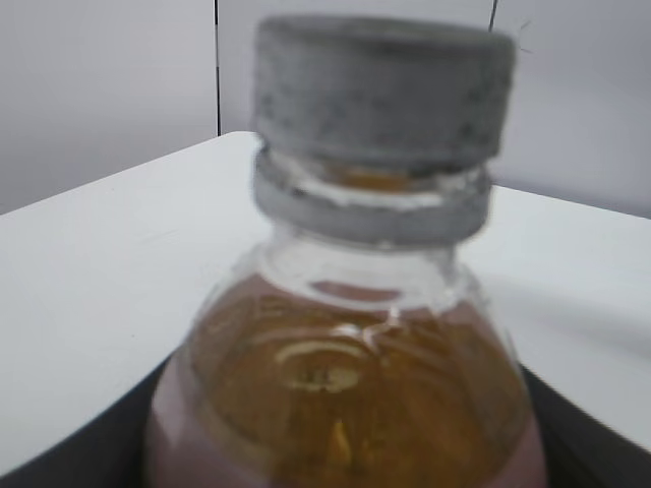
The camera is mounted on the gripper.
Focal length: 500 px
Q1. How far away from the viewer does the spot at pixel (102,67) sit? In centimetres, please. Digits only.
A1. 61.7

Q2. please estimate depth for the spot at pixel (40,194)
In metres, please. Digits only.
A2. 0.598

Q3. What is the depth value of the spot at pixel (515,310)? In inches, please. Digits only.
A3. 14.3

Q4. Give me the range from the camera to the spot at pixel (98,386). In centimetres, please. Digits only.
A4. 27.1

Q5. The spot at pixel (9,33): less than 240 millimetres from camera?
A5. no

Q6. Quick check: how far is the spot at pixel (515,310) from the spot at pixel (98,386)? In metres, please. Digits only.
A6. 0.276

